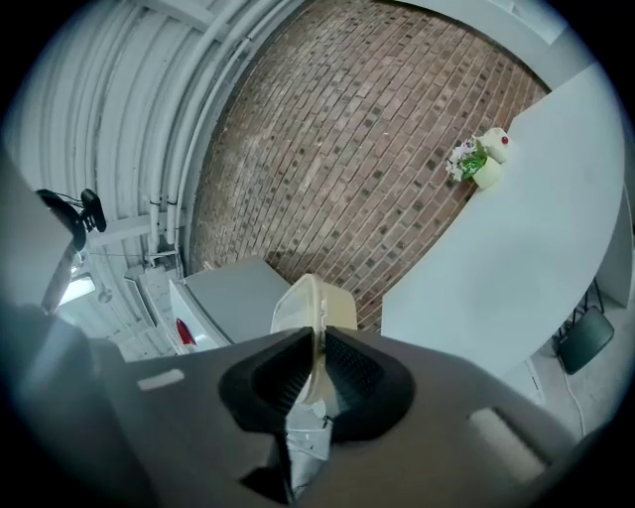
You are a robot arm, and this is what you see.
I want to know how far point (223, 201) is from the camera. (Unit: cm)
It's 105.3 centimetres away.
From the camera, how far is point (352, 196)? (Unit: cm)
Somewhere near 68.7 centimetres.
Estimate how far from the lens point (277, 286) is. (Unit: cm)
Point (277, 286) sits about 83.5 centimetres away.
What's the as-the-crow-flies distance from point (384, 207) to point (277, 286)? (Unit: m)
About 0.696 metres apart.
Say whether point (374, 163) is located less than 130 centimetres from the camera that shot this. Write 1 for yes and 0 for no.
1
